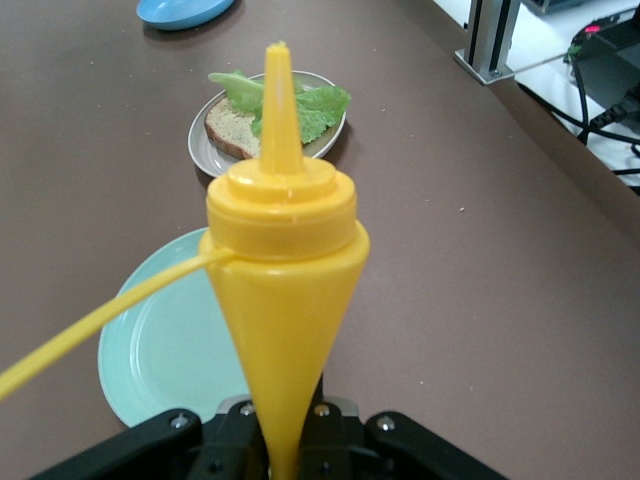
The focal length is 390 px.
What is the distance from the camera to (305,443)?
0.103 metres

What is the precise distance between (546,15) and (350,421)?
65.0cm

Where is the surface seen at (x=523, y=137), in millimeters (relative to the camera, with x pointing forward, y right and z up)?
(417, 218, 113)

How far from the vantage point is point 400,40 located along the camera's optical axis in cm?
56.0

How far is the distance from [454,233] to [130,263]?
0.338m

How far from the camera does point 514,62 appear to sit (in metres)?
0.497

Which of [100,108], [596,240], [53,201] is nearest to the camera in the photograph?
[596,240]

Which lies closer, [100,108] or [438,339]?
[438,339]

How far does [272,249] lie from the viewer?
0.314 ft

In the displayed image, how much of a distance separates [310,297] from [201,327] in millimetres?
280

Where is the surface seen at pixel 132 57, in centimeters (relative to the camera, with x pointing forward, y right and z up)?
(67.6, -33.5, 32.5)

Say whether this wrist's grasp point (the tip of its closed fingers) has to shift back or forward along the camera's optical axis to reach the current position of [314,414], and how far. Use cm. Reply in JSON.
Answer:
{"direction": "back", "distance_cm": 4.9}

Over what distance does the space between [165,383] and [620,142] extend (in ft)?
1.624

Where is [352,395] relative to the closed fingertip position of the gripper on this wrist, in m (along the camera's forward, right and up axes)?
(0.138, 0.034, -0.061)

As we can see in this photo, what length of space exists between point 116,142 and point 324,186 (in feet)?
1.793

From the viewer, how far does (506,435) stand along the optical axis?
26.9cm

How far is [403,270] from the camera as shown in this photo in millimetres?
355

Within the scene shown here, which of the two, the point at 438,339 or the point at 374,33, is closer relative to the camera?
the point at 438,339

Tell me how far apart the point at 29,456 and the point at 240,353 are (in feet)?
1.114

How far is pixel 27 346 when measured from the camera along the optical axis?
379mm

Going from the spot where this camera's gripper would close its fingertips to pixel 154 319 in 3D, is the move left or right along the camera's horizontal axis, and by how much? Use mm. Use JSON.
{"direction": "left", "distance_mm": 147}

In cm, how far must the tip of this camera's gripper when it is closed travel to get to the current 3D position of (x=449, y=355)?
18.3

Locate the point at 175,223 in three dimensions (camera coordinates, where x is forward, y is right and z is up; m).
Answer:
(0.436, -0.166, 0.021)

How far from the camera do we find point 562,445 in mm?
260

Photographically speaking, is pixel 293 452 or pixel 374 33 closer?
pixel 293 452

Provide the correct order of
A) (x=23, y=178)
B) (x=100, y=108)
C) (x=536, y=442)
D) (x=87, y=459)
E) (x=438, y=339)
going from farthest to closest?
(x=100, y=108) → (x=23, y=178) → (x=438, y=339) → (x=536, y=442) → (x=87, y=459)

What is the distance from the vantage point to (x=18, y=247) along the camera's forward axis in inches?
18.08
